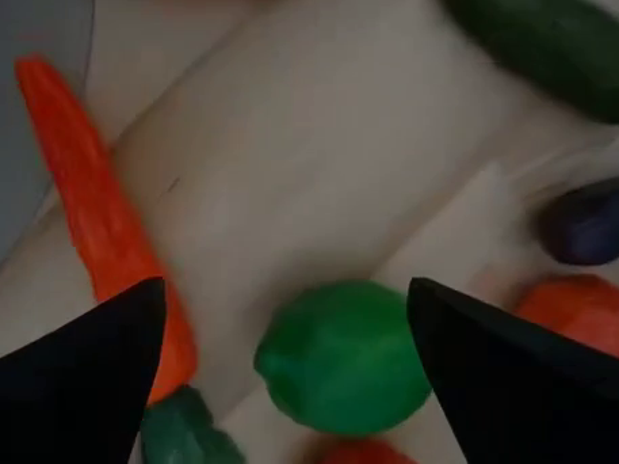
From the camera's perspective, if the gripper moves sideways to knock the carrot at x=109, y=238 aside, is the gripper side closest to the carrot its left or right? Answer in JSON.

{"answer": "left"}

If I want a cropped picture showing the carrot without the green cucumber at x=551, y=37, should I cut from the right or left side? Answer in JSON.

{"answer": "right"}

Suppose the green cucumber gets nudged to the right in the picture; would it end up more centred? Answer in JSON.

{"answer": "no"}

